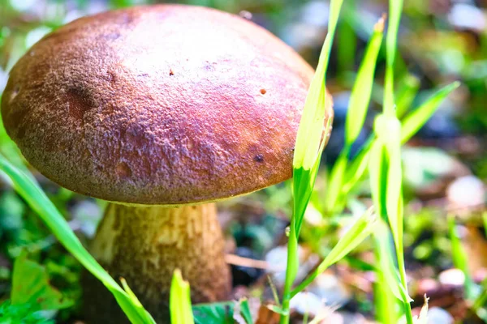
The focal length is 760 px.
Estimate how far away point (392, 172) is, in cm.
20.8
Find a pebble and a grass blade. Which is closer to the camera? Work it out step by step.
Pebble: pixel (466, 192), depth ≈ 33.3 cm
Grass blade: pixel (355, 112), depth ≈ 25.3 cm
Depths: 25.3 < 33.3
Answer: grass blade
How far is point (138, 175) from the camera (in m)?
0.205
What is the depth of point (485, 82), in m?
0.398
